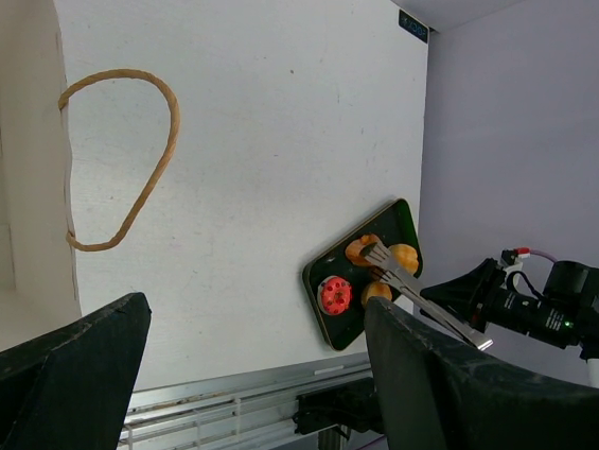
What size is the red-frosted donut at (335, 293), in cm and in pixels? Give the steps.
True size ≈ 6.6 cm
Edges: (334, 276), (334, 314)
Size in the image = 314 - 276 = 38 px
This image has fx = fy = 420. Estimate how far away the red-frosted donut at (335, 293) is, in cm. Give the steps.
Depth = focal length · true size / size in the image = 420 · 6.6 / 38 = 72.9 cm
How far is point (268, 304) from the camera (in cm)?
66.9
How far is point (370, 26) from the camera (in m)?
0.783
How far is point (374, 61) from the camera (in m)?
0.795
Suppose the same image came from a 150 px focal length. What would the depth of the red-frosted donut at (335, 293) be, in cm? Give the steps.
Depth = focal length · true size / size in the image = 150 · 6.6 / 38 = 26.1 cm
